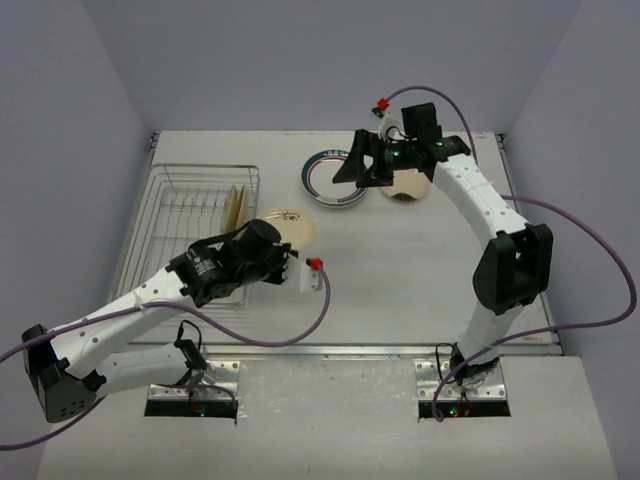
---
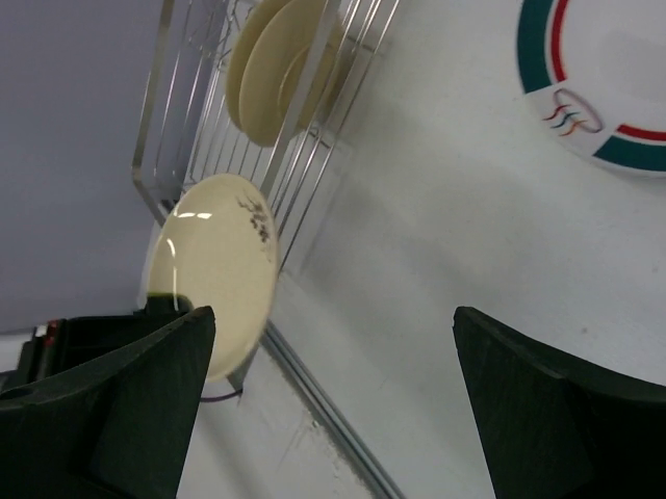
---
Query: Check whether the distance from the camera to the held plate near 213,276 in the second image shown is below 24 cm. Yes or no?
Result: No.
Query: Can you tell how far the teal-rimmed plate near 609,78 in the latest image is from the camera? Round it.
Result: The picture puts the teal-rimmed plate near 609,78 in the latest image at a depth of 27 cm.
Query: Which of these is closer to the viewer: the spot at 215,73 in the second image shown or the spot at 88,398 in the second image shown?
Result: Between the spot at 88,398 in the second image shown and the spot at 215,73 in the second image shown, the nearer to the camera turns out to be the spot at 88,398 in the second image shown.
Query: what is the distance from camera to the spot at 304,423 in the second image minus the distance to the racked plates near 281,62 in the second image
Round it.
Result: The range offset of the spot at 304,423 in the second image beyond the racked plates near 281,62 in the second image is 19 cm.
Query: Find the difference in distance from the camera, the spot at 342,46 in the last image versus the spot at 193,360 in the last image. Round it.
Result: Relative to the spot at 193,360 in the last image, the spot at 342,46 in the last image is further back by 32 cm.
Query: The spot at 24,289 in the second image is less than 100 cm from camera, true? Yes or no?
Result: Yes.
